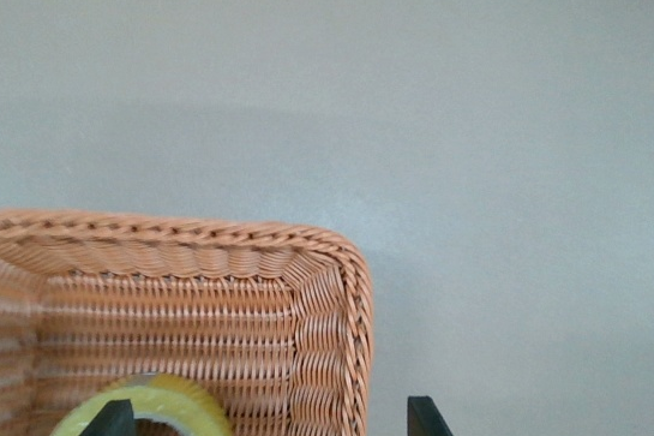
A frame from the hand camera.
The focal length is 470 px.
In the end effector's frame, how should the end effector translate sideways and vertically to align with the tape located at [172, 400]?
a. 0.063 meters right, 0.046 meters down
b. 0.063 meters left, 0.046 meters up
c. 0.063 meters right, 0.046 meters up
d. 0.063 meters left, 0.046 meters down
d.
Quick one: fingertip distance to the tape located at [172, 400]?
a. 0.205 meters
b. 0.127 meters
b.
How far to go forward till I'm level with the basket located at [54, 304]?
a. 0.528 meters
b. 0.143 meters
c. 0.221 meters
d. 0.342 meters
b.
